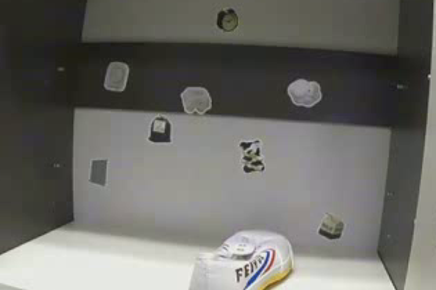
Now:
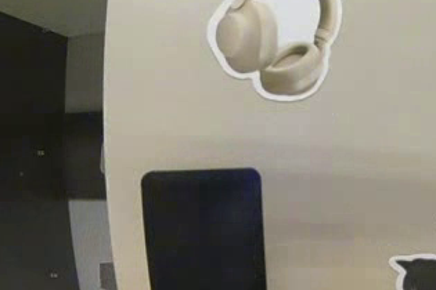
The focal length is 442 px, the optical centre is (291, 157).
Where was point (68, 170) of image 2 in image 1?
[80, 85]
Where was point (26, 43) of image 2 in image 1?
out of view
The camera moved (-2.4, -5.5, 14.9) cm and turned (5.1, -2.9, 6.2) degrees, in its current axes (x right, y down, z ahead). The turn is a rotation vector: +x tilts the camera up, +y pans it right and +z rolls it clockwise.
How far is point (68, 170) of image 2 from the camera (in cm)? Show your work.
Match in image 1: (80, 85)
Lens distortion: too large to triangulate
Depth by eye ≈ 53.3 cm
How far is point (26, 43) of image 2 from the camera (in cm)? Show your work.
Match in image 1: out of view, so can't triangulate
Depth by eye ≈ 45.1 cm
